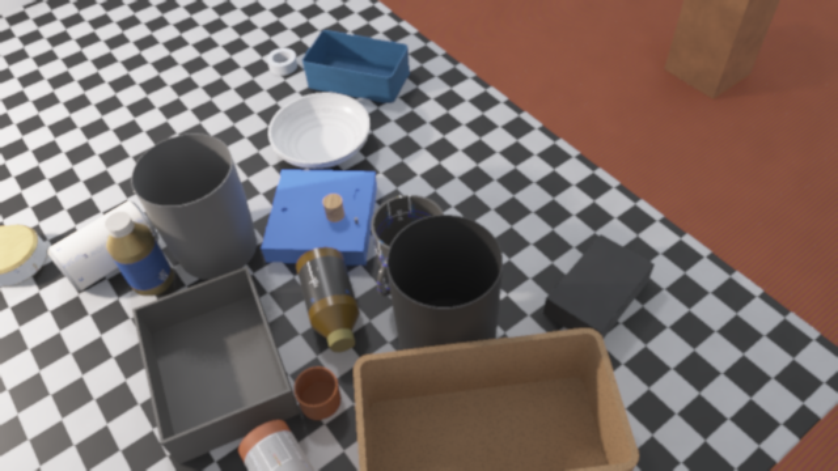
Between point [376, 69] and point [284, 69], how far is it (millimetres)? 153 mm.
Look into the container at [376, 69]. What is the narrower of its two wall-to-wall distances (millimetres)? 84 mm.
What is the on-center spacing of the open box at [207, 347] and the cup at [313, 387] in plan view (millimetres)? 129 mm.
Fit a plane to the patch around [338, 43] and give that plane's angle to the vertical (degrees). 0°.
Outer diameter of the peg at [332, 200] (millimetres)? 26 mm.
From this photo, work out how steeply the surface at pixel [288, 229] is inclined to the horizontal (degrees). 0°.
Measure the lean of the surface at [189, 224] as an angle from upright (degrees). 1°.
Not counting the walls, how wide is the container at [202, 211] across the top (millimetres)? 117 mm.
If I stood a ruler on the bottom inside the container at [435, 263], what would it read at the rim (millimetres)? 162 mm.
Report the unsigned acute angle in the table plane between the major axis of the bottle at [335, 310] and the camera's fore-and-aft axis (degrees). 14°.
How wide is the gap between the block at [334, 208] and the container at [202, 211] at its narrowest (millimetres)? 16 mm.
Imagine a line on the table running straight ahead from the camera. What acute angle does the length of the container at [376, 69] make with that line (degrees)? 68°.
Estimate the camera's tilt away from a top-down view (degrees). 38°.
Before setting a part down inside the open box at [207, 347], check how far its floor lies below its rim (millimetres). 56 mm.
